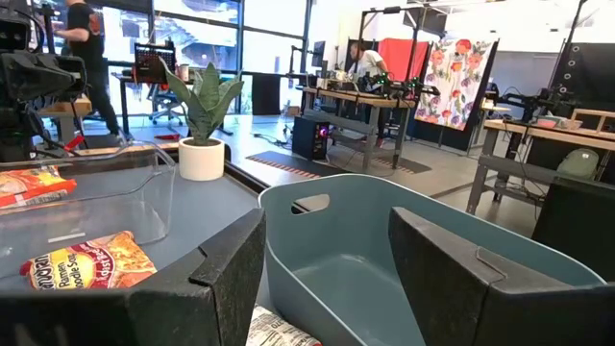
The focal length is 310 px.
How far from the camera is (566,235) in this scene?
1905mm

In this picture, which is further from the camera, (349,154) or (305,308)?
(349,154)

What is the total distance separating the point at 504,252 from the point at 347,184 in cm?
18.8

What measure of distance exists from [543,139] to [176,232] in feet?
9.956

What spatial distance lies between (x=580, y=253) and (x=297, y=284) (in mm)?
2355

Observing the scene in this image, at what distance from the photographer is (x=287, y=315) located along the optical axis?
30.3 centimetres

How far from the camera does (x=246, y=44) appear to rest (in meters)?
4.614

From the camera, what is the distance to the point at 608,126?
2367mm

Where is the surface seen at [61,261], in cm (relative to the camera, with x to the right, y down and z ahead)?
(-22.8, 8.5, 29.1)

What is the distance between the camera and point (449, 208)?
342 mm

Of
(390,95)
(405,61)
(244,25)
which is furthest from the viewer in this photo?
(244,25)

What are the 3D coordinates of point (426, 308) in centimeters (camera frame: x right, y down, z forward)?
(3.2, 3.6, 8.2)

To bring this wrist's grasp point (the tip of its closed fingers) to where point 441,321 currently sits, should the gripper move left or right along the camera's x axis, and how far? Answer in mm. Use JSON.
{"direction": "right", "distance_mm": 23}

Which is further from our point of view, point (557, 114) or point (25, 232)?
point (557, 114)

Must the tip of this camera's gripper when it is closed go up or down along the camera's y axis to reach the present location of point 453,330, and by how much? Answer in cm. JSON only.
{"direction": "down", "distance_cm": 1.8}

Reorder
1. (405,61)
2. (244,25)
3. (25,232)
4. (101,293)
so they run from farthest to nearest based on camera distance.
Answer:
(244,25) → (405,61) → (25,232) → (101,293)

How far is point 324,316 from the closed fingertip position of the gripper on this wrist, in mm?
166

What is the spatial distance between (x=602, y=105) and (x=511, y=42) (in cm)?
244.2

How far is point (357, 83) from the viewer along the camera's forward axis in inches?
133.09

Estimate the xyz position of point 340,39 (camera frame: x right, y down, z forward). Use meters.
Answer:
(0.552, -2.029, 4.824)

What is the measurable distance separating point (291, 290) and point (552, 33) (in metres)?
5.507

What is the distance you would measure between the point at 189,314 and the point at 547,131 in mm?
2873

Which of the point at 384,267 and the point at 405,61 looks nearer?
the point at 384,267

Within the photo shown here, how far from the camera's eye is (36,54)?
43.5 cm

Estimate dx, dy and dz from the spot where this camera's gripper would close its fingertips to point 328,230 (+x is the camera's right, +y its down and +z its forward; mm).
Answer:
(20, 58, 300)

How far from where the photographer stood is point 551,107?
2566 millimetres

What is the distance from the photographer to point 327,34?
4.845 meters
